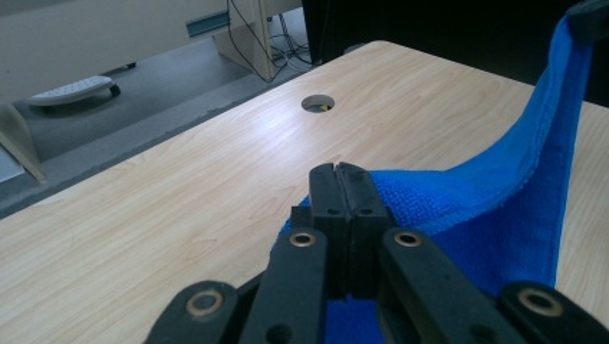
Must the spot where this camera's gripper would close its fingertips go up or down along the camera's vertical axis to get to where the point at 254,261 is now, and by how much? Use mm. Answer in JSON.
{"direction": "down", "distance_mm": 73}

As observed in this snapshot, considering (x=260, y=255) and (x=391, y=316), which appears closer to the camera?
(x=391, y=316)

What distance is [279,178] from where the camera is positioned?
353 mm

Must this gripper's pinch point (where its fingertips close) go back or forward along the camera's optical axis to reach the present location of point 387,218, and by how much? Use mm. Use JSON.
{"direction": "back", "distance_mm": 35}

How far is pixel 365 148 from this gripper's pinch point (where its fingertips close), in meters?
0.278

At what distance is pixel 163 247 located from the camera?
0.968 ft

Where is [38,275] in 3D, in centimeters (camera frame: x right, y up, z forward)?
(-24.3, -9.4, 28.1)

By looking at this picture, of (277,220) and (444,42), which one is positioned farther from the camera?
(444,42)

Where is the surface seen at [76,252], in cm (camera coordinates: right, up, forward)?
(-21.9, -7.8, 29.6)

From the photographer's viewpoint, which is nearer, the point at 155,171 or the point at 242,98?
the point at 155,171

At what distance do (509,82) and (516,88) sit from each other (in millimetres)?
19

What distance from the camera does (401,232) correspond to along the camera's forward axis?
72 millimetres

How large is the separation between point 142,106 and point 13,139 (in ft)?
1.802

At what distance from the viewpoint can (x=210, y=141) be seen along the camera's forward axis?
41.1 centimetres

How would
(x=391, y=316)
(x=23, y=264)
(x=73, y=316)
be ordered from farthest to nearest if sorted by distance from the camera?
(x=23, y=264) > (x=73, y=316) > (x=391, y=316)

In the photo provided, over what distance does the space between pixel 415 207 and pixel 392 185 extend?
0.012 metres

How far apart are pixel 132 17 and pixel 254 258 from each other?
4.228 feet

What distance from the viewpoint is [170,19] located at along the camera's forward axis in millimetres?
1274

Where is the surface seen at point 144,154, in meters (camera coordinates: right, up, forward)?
(-0.206, 0.023, 0.399)

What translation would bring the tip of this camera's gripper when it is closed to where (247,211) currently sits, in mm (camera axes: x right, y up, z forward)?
(-68, -33, 208)

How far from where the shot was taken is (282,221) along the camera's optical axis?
30.8 centimetres

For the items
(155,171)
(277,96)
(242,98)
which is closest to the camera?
(155,171)

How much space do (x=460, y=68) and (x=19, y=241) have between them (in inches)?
24.87

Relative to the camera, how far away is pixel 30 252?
299mm

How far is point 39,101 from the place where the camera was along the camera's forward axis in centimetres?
150.8

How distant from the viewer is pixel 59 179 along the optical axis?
4.073ft

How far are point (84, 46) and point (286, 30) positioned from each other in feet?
4.154
